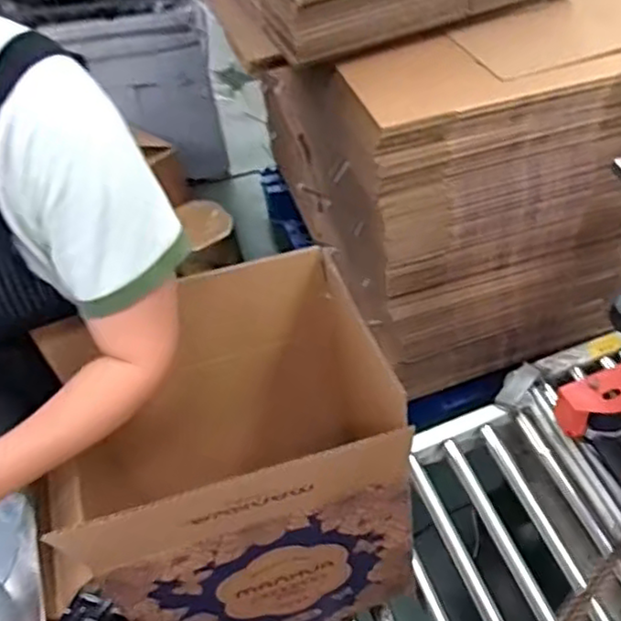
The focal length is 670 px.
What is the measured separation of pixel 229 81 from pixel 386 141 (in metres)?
1.824

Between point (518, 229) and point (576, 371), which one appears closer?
point (576, 371)

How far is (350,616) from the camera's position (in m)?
0.947

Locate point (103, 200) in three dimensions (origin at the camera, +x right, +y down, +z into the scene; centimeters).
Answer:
(-17.6, -9.2, 67.8)

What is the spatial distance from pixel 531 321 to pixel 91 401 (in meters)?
1.185

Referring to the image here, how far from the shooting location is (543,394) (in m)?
1.208

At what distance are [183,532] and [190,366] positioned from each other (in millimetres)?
262

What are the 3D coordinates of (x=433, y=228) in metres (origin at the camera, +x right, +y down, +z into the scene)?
(0.249, -0.155, 1.312)

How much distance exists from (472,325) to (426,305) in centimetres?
16.7

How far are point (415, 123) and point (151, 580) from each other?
800mm

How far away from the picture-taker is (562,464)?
1152mm

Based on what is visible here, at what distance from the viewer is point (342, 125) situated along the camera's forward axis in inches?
51.68

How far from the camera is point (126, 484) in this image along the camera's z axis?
3.134ft

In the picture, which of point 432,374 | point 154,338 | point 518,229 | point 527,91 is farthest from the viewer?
point 432,374

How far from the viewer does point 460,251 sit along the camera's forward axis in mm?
1377

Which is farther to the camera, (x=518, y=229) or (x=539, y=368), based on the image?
(x=518, y=229)

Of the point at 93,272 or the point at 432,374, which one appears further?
the point at 432,374

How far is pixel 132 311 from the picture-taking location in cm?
72.4

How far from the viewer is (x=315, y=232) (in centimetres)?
204.5

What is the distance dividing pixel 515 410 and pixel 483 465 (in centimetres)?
13.4

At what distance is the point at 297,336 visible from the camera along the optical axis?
92.3 centimetres

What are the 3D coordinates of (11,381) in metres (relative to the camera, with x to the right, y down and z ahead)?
(-0.341, 0.093, 0.881)

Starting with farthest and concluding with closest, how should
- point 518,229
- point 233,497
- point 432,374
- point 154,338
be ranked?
point 432,374
point 518,229
point 154,338
point 233,497
